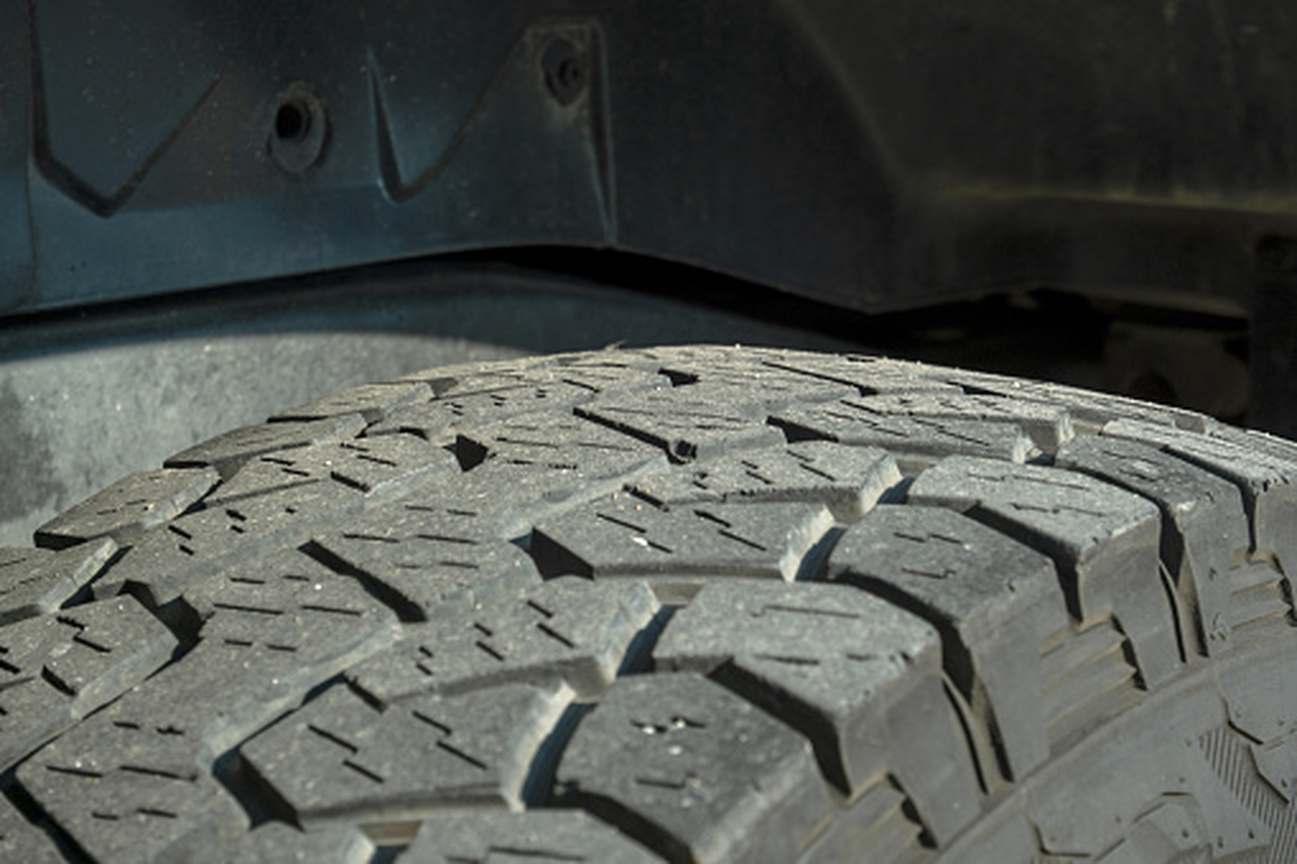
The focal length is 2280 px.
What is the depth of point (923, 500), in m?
0.44
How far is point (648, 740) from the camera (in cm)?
36.3
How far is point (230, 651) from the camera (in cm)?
40.5
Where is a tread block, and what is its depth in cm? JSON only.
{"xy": [406, 753], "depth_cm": 36.6}
